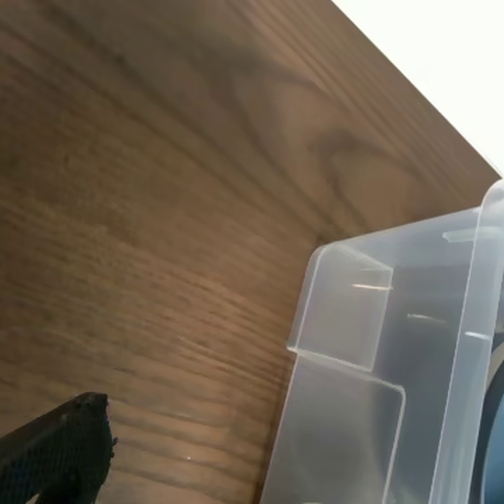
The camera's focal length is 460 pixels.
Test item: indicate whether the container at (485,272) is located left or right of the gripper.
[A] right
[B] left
[A] right
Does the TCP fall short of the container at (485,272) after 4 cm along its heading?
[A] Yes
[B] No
[A] Yes
